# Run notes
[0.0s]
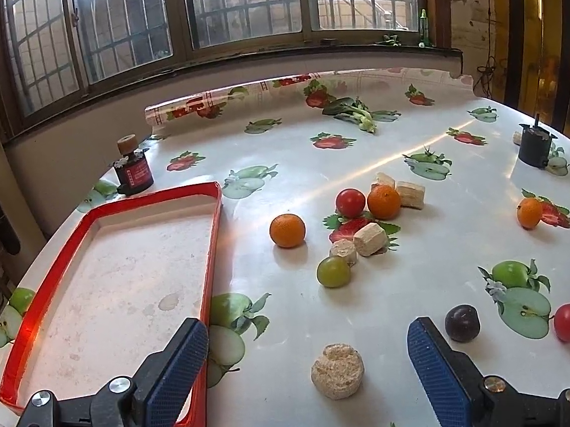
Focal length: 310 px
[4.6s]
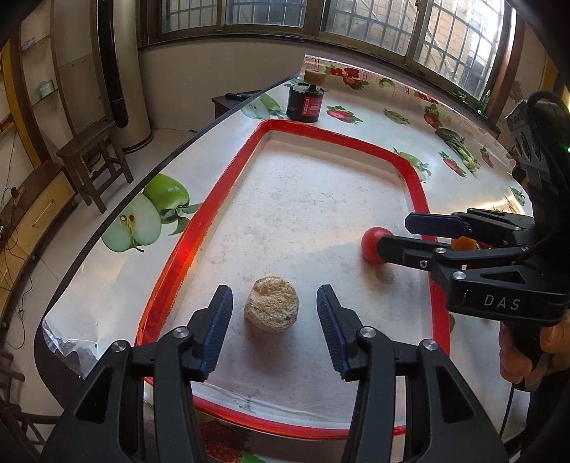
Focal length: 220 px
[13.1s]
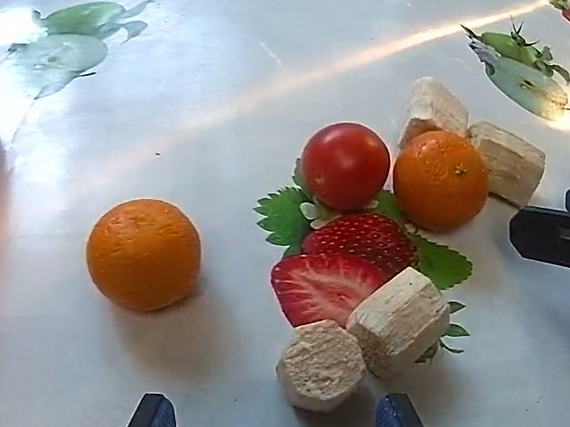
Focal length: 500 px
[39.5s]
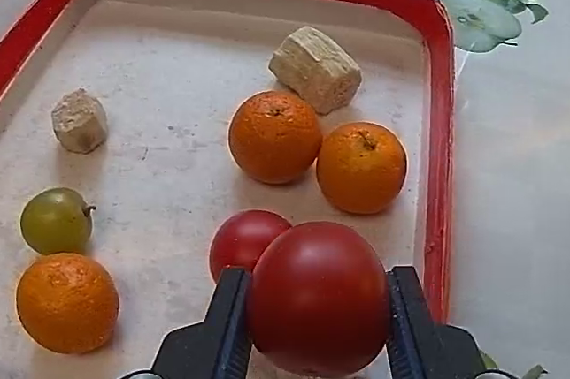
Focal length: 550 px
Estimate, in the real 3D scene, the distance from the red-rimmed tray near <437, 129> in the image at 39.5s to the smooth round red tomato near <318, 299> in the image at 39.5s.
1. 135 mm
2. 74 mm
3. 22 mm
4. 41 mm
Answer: 1
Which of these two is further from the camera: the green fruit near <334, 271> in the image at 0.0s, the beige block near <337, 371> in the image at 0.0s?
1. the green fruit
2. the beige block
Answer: 1
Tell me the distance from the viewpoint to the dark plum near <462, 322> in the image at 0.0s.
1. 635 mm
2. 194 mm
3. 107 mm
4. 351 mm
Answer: 2
